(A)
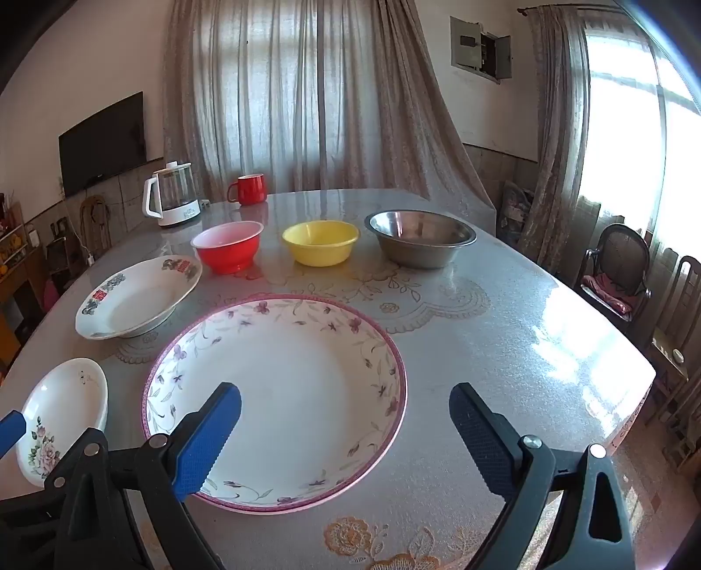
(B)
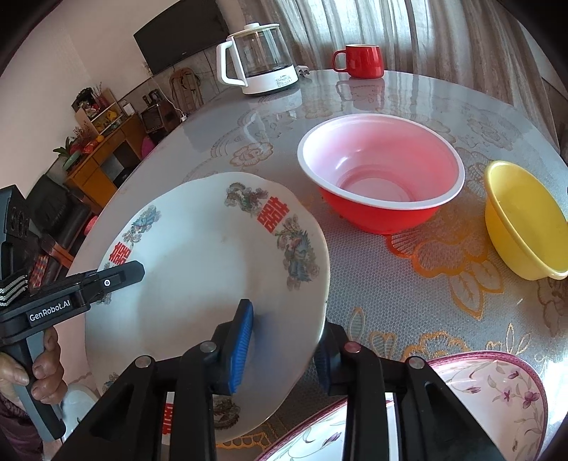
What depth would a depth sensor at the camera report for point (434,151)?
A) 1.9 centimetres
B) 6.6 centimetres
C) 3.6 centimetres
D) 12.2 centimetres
D

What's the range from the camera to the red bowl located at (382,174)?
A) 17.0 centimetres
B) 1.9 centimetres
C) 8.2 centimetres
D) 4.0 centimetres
A

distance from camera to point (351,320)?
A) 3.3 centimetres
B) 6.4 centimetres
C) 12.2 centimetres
C

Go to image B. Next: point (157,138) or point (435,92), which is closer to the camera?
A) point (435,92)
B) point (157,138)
A

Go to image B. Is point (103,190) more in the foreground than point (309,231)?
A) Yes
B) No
B

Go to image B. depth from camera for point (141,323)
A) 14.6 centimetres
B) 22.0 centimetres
A

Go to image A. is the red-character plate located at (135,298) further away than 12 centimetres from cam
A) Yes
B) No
A

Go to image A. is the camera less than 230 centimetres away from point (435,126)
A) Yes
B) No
A

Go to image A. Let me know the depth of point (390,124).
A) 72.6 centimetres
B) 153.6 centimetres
B

